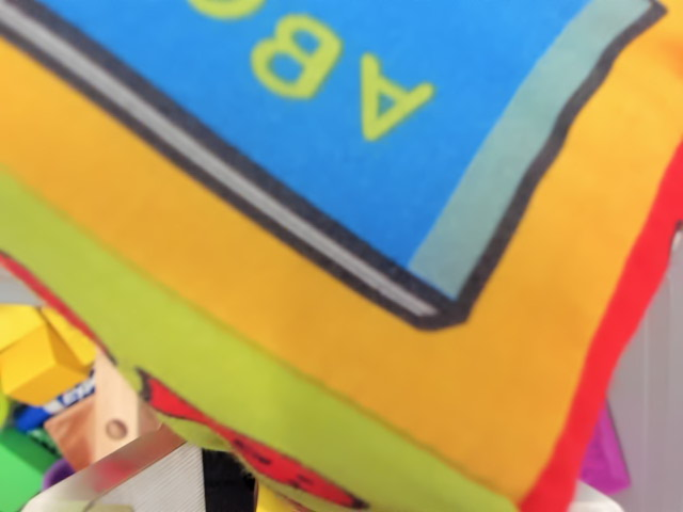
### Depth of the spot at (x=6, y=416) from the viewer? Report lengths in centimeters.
About 34.5 cm.

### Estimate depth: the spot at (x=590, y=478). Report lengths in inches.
About 12.4 in.

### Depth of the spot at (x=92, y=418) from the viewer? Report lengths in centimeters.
About 32.3 cm.

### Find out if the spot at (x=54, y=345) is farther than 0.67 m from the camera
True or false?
False.

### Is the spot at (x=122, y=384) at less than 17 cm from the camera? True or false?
False.

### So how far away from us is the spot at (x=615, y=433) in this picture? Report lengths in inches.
About 12.8 in.

